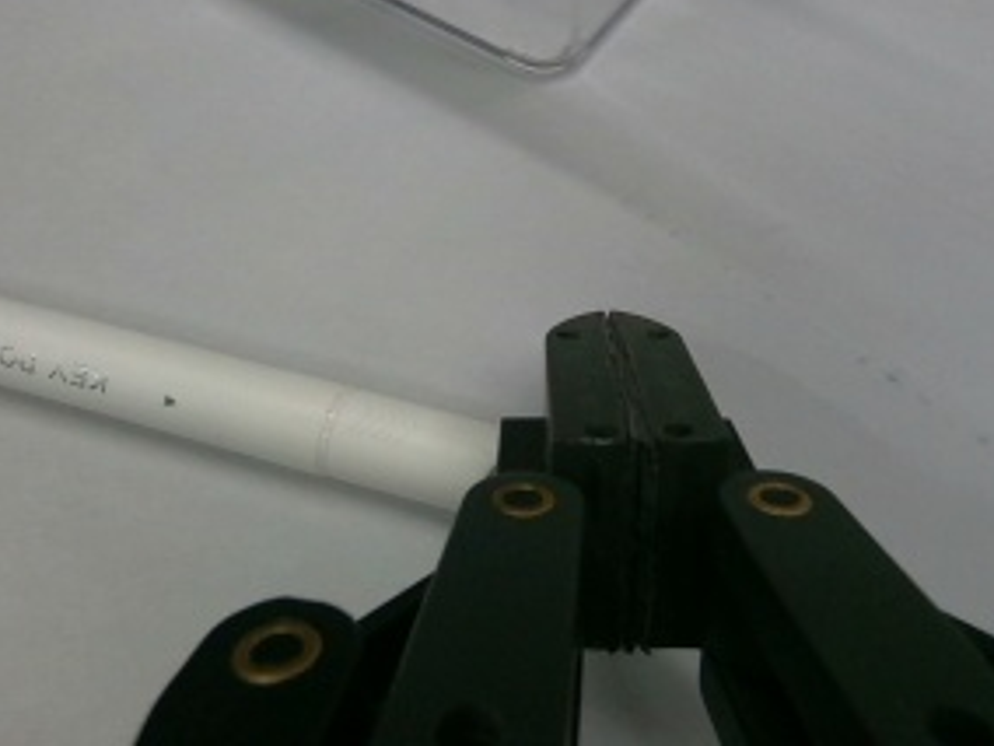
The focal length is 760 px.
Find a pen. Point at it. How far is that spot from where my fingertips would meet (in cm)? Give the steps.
Where the fingertips would meet: pixel (601, 369), depth ≈ 11.2 cm
Pen: pixel (117, 369), depth ≈ 10.9 cm
Forward = object depth - fingertip depth = 10.9 - 11.2 = -0.3 cm
Right of the fingertips ≈ -7.0 cm
Down from the fingertips ≈ 0.0 cm
Total distance = sqrt(forward^2 + right^2 + down^2) = sqrt((-0.3)^2 + (-7.0)^2 + 0.0^2) = 7.0 cm
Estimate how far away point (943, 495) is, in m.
0.109
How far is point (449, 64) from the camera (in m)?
0.148
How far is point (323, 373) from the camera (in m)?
0.117
